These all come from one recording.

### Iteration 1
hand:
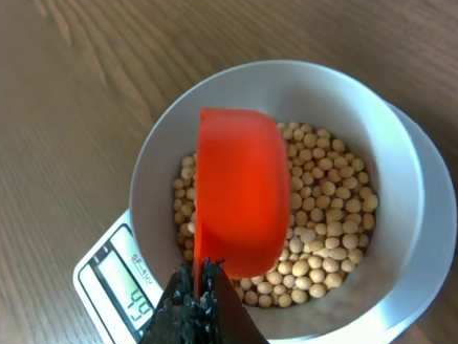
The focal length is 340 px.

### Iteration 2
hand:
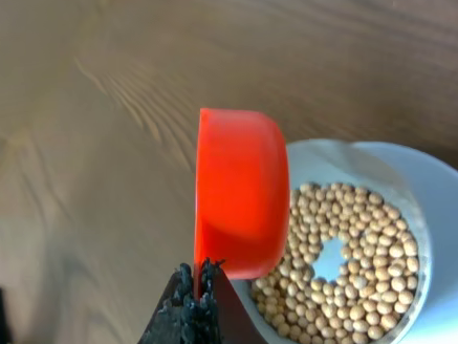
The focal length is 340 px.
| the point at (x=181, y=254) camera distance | 338 millimeters |
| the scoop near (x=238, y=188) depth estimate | 103 millimeters |
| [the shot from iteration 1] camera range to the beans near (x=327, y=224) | 168 millimeters |
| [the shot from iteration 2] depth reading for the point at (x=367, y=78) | 293 millimeters |
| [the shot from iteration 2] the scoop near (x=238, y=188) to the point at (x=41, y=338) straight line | 465 millimeters |
